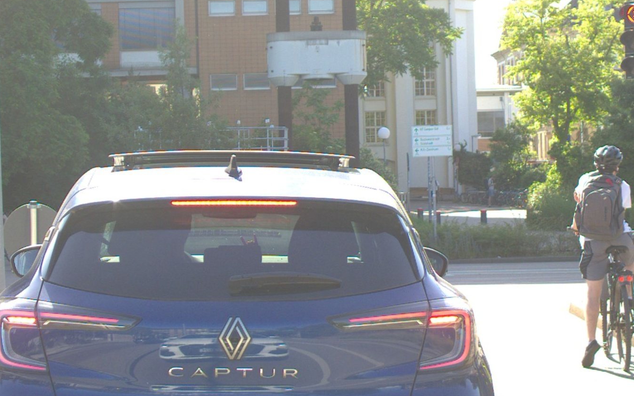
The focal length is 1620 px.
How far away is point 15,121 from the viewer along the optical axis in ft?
201

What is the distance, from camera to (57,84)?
5269 centimetres

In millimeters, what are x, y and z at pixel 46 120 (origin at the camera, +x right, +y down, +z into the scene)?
(-8951, -2553, 53519)

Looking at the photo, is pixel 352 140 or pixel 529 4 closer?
pixel 352 140

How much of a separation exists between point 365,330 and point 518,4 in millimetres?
74578

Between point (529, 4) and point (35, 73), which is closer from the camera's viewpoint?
point (35, 73)

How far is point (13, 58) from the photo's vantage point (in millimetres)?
53629

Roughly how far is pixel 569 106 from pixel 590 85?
137 cm

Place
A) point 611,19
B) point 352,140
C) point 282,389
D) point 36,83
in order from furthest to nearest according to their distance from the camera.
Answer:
point 611,19 → point 352,140 → point 36,83 → point 282,389

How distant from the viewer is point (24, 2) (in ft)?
176

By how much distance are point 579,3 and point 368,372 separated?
6798 centimetres

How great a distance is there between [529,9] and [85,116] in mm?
31026

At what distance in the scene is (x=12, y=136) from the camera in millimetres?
53101

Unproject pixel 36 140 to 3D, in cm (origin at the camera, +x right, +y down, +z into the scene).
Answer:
(-917, -186, 5287)

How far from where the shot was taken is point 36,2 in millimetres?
53848

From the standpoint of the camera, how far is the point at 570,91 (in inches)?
3022

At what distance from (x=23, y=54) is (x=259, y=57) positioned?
25001mm

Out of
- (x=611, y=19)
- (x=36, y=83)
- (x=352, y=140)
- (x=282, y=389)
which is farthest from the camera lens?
(x=611, y=19)

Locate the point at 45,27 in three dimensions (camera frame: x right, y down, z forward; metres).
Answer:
(-8.94, -5.59, 53.32)

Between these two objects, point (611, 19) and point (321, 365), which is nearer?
point (321, 365)

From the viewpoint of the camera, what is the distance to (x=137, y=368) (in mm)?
4900

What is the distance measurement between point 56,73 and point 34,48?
1293 mm

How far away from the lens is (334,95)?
68707 millimetres
